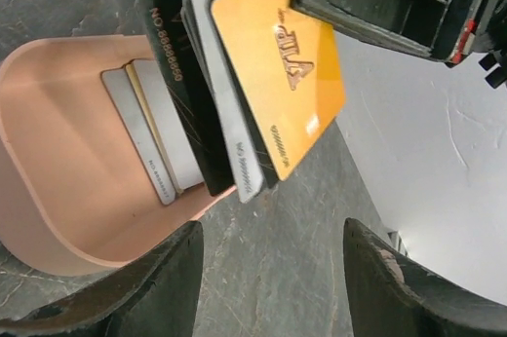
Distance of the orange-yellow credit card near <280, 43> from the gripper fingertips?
The orange-yellow credit card near <280, 43> is 6.6 centimeters away.

